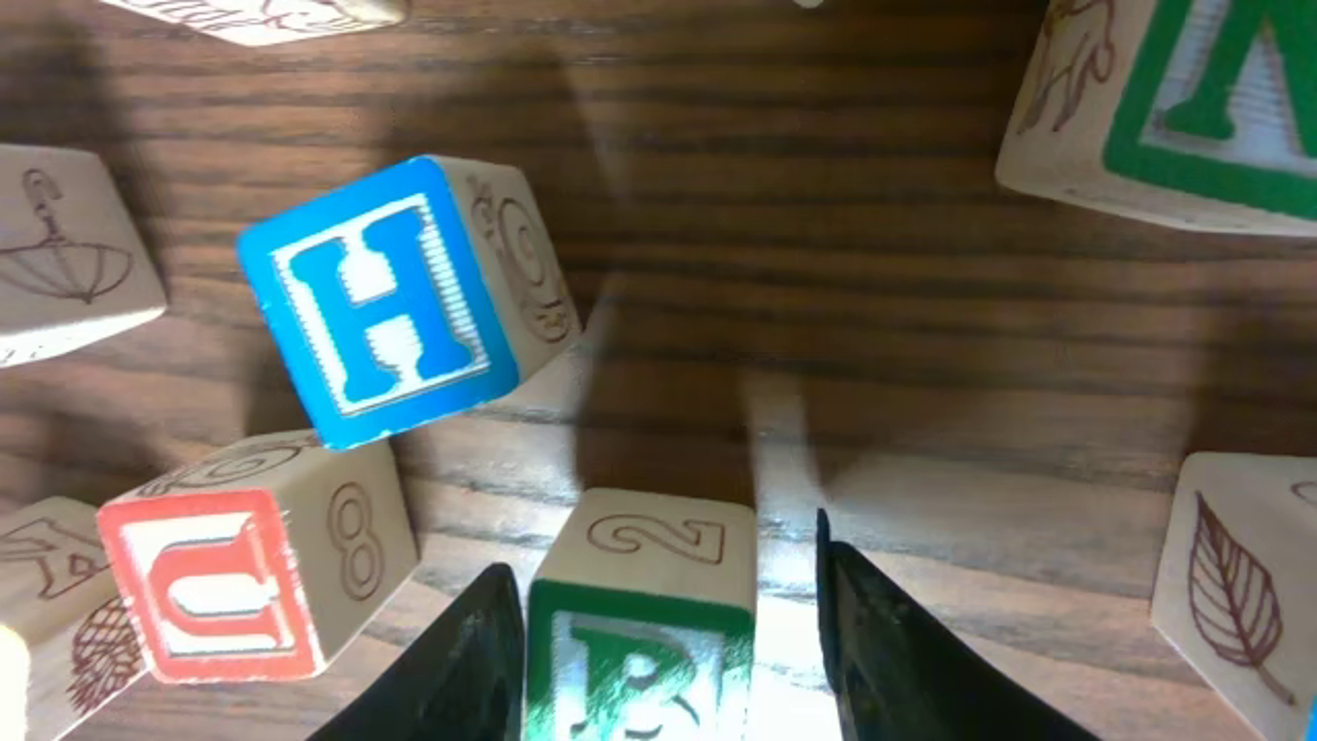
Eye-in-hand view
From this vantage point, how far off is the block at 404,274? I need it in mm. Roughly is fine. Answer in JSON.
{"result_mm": 82}
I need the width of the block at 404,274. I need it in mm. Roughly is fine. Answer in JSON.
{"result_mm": 40}
